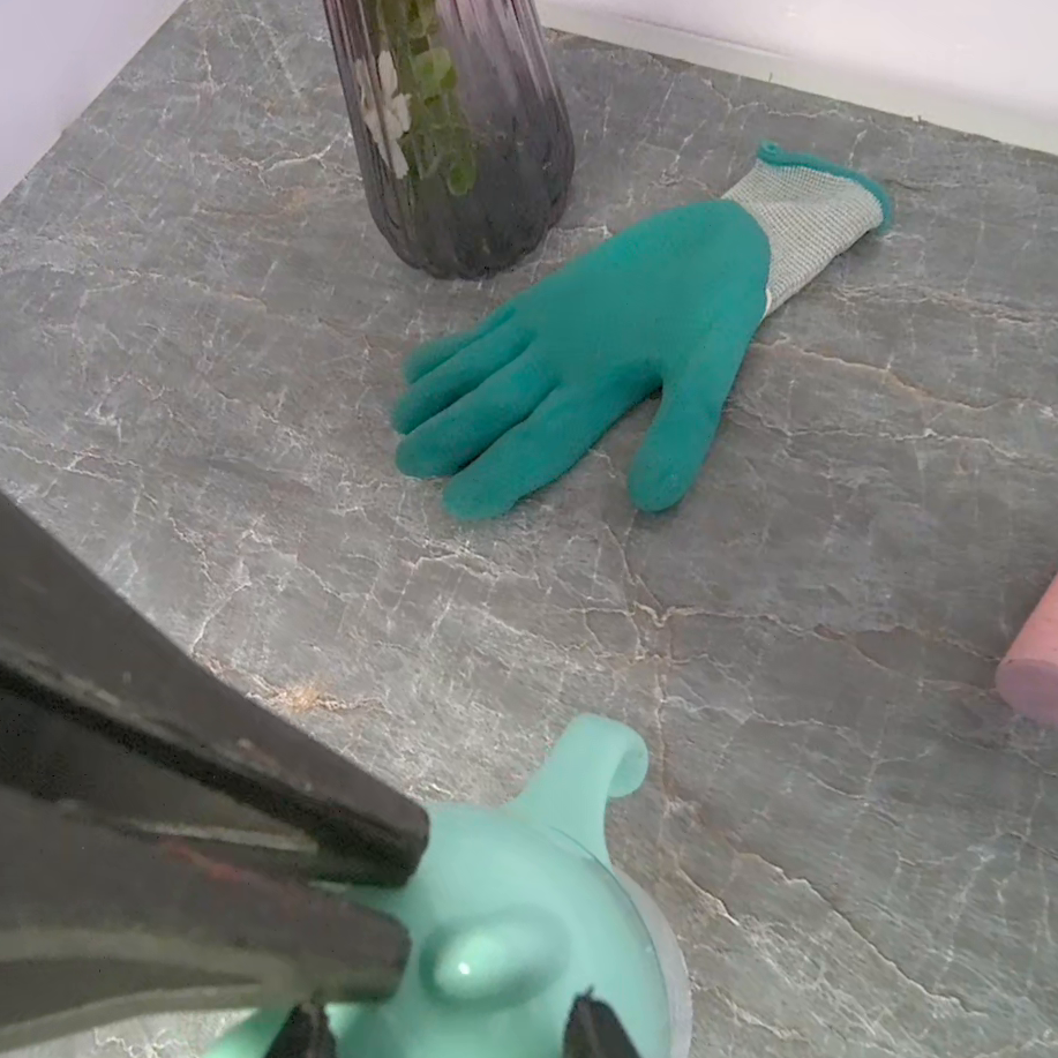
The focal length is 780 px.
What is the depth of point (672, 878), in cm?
26.8
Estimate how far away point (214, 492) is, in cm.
38.5
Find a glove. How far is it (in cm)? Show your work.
Location: (640, 322)
Opposite edges: (446, 485), (833, 258)
Apparent size = √((833 − 446)² + (485 − 258)²) = 449 px
True size ≈ 18.6 cm
Distance from the camera = focal length × true size ÷ apparent size = 780 × 18.6 ÷ 449 = 32.3 cm
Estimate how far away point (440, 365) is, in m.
0.357
